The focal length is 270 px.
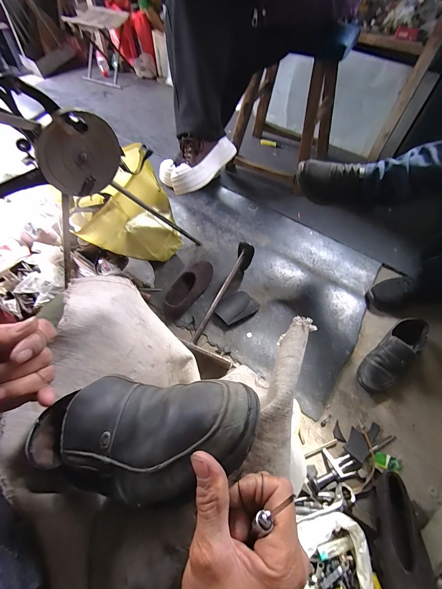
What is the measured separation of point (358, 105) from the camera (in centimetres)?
107.5

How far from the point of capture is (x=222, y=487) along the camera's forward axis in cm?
19.1

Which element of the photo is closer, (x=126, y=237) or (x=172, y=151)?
(x=126, y=237)

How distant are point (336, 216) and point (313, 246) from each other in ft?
0.48

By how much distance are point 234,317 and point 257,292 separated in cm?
11.9

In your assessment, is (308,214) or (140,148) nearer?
(140,148)

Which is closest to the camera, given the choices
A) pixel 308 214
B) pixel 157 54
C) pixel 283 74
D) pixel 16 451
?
pixel 16 451

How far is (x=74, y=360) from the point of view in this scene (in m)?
0.36

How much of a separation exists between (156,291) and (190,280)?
0.12 m

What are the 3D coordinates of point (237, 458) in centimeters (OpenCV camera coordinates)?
(1.2, 12.3, 20.5)

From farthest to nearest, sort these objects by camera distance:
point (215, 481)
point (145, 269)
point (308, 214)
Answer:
point (308, 214)
point (145, 269)
point (215, 481)

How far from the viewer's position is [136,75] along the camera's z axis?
1401 millimetres

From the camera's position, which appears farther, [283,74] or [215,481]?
[283,74]

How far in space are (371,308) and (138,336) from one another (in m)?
0.73

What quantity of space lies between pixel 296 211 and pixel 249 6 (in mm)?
572

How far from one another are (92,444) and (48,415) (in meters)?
0.13

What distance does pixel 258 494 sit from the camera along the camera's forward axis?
197mm

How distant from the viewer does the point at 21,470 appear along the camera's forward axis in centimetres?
31.0

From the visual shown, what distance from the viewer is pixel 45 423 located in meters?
0.32

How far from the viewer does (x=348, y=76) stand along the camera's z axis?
3.326ft

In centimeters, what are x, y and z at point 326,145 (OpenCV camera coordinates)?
(44.2, -62.3, 114.4)

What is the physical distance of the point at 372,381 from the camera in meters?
0.71

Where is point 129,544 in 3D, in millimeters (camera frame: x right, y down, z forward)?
(-81, 222, 242)
